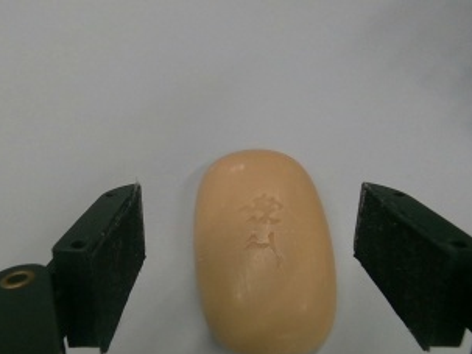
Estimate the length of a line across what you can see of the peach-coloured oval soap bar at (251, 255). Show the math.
Physical size ≈ 5.8 cm
Edge pixels: (194, 262), (332, 247)
Apparent size = √((332 - 194)² + (262 - 247)²) = 139 px
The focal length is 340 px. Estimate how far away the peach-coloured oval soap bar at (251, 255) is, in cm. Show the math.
Depth = focal length × physical size / apparent size = 340 × 5.8 / 139 = 14.2 cm
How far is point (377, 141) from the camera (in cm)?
18.9
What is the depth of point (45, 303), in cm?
5.9
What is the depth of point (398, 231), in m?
0.080
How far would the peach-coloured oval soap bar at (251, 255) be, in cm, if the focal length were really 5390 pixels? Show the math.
Depth = focal length × physical size / apparent size = 5390 × 5.8 / 139 = 224.9 cm
